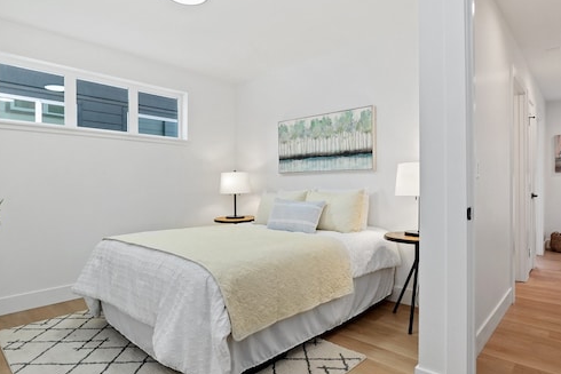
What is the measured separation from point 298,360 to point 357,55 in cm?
284

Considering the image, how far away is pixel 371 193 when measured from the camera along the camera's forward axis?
3479 mm

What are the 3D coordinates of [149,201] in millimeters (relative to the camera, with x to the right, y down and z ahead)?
(-1464, 165, 3971)

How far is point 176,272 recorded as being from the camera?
1.95 metres

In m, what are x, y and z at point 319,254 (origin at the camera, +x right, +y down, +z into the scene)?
(0.27, 0.46, 2.41)

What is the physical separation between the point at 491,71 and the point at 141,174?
341 centimetres

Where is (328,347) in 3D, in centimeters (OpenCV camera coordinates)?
(32, 106, 235)

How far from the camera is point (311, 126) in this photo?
3.94 meters

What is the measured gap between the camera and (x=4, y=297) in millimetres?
3039

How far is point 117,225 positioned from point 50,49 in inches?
70.4

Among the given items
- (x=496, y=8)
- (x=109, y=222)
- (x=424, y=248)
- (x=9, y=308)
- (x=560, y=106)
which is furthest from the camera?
(x=560, y=106)

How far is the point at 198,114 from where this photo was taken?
4466 millimetres

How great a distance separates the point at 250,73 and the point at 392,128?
80.2 inches

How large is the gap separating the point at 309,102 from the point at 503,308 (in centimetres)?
270

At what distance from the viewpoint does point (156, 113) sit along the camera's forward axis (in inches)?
165

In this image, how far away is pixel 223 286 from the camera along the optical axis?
180cm

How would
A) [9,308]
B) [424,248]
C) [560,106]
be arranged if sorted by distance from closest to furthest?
[424,248] → [9,308] → [560,106]

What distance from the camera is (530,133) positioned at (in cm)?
410

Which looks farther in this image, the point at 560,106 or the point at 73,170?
the point at 560,106

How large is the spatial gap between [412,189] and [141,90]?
10.2 feet

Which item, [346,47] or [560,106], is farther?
[560,106]

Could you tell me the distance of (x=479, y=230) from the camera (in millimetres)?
2176

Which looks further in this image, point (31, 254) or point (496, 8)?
point (31, 254)
